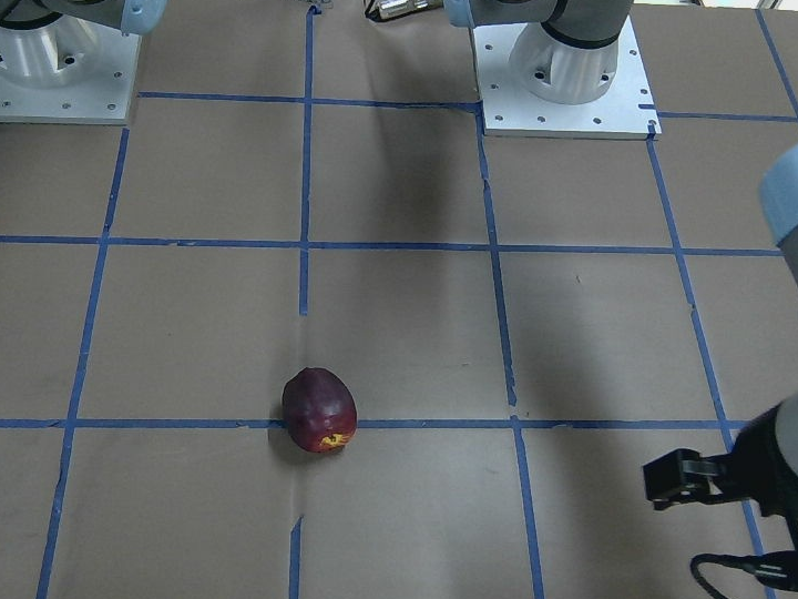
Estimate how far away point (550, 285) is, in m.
0.954
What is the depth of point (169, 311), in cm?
91.6
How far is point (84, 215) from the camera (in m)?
0.981
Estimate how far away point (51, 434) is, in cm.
83.2
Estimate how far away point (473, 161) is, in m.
1.048
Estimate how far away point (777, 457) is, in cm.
49.7
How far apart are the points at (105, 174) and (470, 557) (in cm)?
65.7
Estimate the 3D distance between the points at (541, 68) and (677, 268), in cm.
33.5
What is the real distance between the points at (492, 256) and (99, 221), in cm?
50.1
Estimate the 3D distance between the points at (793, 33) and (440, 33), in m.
0.562
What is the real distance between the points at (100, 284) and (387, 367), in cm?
36.1
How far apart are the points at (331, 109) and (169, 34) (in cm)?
27.9
